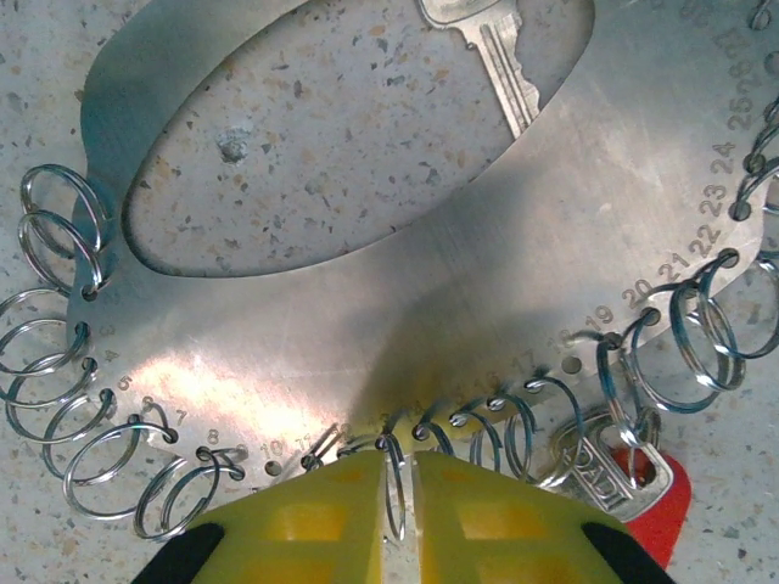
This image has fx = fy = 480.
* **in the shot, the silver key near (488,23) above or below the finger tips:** above
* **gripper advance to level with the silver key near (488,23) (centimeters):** 5
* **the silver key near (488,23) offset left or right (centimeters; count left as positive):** -2
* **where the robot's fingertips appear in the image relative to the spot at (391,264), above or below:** below
